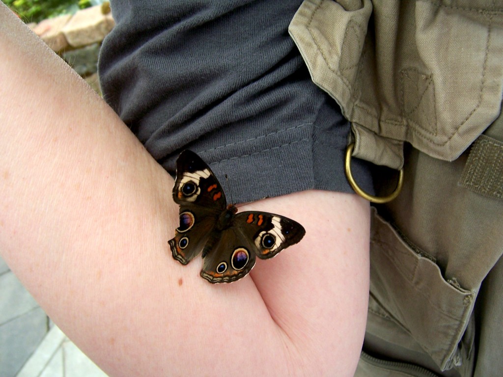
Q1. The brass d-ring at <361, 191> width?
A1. About 2.8 cm.

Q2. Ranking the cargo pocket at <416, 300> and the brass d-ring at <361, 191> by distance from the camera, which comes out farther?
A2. The cargo pocket.

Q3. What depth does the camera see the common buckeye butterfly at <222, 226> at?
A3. About 17.9 cm.

